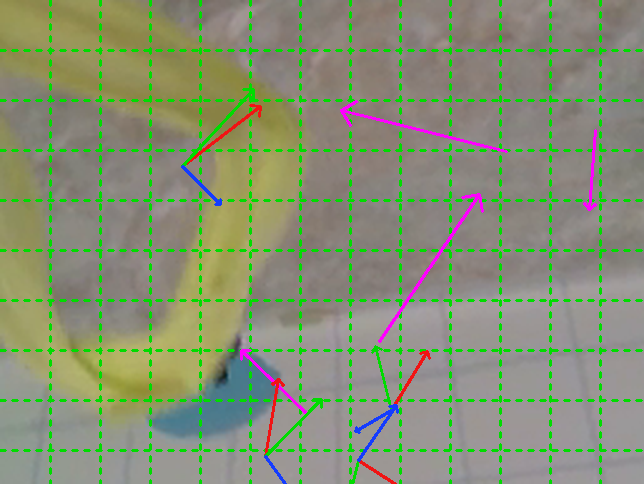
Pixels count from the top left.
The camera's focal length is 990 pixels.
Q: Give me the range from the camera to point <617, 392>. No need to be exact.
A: 59 cm
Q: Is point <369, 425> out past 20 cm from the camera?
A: yes
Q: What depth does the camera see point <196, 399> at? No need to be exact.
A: 64 cm
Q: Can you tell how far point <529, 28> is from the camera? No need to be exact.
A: 41 cm
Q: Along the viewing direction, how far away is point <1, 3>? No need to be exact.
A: 17 cm
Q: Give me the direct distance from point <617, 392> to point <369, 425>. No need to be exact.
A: 15 cm
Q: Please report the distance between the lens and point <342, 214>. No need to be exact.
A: 53 cm
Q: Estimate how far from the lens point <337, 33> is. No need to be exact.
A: 41 cm
